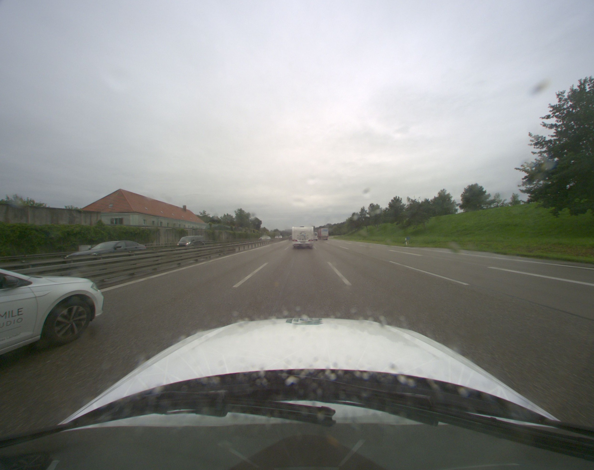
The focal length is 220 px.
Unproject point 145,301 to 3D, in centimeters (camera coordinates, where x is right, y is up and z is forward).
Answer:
(-364, -156, 518)

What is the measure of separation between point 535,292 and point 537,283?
5.39 ft

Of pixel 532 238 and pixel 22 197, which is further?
pixel 22 197

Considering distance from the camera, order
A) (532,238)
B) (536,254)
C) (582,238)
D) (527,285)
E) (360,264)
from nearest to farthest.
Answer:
(527,285), (360,264), (536,254), (582,238), (532,238)

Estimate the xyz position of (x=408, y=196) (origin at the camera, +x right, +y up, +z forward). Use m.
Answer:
(28.34, 9.60, 58.53)

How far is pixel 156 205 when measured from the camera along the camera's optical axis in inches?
2187

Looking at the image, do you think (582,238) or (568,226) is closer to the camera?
(582,238)

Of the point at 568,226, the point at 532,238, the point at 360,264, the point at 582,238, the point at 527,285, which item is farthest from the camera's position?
the point at 568,226

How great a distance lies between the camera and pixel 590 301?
16.0 feet

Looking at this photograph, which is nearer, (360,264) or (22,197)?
(360,264)

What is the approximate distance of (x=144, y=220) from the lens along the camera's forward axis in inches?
1766

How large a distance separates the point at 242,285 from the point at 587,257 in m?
18.0

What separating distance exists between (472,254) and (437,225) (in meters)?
36.6

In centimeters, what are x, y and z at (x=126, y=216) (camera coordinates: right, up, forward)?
(-3258, 310, 4138)

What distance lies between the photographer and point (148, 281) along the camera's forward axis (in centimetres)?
753

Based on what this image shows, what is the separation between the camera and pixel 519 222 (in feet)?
91.6

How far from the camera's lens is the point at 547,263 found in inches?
429

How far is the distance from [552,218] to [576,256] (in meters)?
18.3

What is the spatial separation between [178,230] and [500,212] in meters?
60.3

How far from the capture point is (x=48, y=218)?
90.1 feet

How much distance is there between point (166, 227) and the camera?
45863 mm

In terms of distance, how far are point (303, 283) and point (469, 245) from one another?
22.8 m

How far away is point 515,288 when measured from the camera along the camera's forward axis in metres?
6.00
